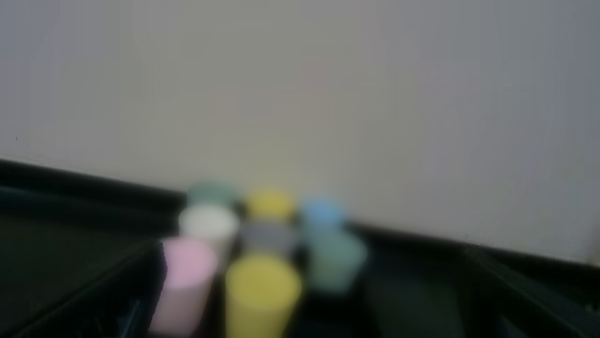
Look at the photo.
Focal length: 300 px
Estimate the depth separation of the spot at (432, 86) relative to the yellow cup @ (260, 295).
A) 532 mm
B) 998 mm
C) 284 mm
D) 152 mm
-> D)
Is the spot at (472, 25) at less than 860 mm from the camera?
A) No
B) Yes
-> B)
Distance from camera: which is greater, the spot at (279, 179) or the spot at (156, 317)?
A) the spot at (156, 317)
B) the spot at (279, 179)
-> B)
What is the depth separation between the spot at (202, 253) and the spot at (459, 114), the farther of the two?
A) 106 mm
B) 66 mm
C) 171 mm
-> C)
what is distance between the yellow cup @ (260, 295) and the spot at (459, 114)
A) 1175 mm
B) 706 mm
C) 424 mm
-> C)
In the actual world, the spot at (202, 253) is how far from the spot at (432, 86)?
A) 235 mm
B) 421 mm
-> B)
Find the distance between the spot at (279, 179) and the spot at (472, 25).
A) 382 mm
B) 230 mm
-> A)
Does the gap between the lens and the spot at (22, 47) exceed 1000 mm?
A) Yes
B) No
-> B)
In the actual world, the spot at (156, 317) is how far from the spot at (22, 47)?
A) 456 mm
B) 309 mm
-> A)
